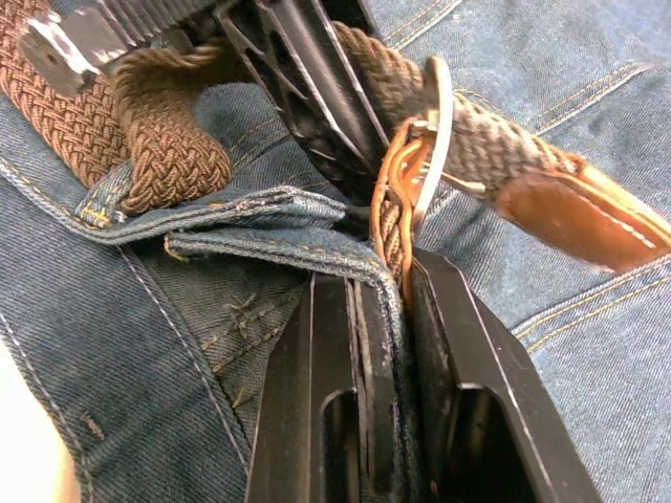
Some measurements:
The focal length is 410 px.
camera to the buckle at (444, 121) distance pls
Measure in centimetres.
8.2 cm.
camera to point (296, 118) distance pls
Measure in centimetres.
9.3 cm.
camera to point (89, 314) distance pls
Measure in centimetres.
9.8 cm.
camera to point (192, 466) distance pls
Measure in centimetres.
8.8 cm.
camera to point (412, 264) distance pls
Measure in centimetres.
7.8 cm.
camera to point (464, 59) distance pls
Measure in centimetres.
17.3 cm.
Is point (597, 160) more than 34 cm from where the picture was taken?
No.
